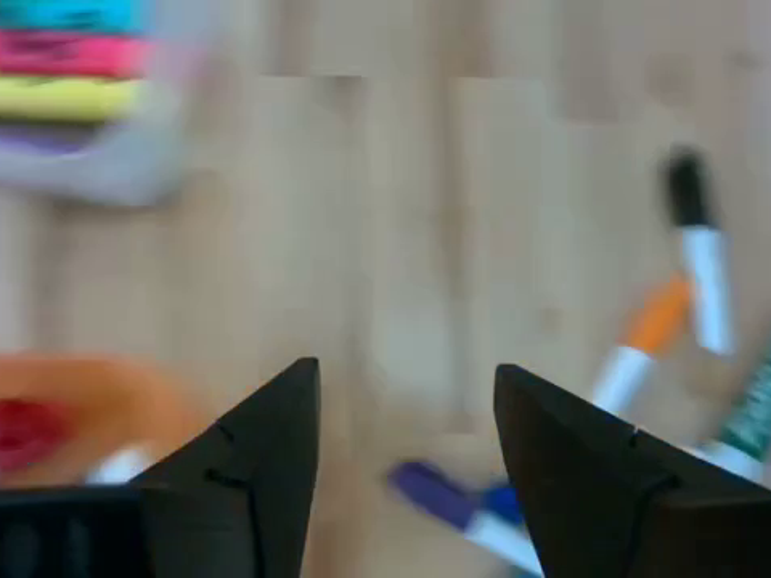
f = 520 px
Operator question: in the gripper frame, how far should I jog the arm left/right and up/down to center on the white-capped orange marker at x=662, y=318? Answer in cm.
10.9 right, then 2.5 down
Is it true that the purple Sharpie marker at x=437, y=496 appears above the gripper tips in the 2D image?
no
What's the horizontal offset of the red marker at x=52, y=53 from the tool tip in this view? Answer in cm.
13.8 left
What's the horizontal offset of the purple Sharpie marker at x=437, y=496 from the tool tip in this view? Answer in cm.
1.6 right
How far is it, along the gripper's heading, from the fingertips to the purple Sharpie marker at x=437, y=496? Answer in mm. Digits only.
59
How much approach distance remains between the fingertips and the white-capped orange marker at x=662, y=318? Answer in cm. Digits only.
9.6
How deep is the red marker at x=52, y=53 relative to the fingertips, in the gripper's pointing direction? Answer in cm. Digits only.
13.3
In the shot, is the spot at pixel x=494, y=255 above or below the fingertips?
above
